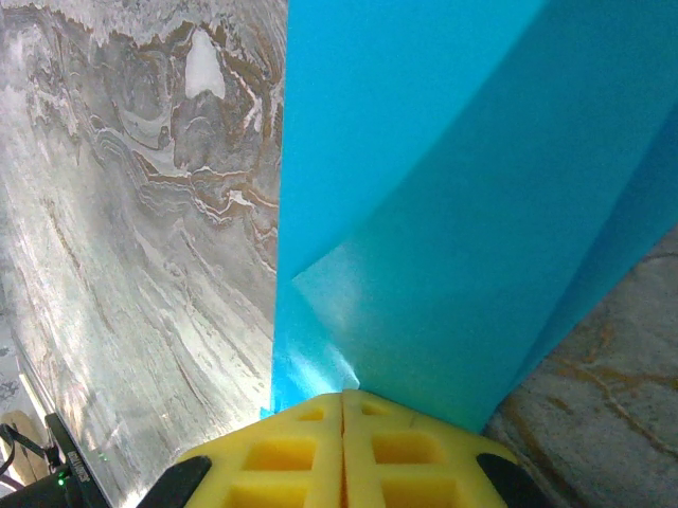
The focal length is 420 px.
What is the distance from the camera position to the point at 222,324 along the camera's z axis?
0.13m

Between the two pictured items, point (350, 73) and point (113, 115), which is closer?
point (350, 73)

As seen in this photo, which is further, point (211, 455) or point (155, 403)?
point (155, 403)

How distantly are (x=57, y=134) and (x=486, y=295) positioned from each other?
24.9 cm

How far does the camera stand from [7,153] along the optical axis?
33.9cm

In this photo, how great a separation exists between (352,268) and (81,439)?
0.38 metres

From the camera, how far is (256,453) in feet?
0.23

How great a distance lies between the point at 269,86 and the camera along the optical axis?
9.5 cm

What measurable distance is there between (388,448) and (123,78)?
15.4 centimetres

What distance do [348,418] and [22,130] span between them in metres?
0.33

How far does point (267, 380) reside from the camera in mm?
119

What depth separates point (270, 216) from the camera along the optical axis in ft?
0.34

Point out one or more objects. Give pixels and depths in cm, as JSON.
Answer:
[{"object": "folded paper", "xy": [445, 201], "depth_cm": 6.9}]

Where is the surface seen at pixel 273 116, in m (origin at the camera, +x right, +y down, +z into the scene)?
(-0.015, -0.032, 0.096)

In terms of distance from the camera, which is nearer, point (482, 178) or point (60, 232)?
point (482, 178)

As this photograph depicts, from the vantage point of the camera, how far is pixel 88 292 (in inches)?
9.52

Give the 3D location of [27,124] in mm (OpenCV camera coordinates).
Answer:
(-209, -87, 273)

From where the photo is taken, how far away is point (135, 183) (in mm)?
161
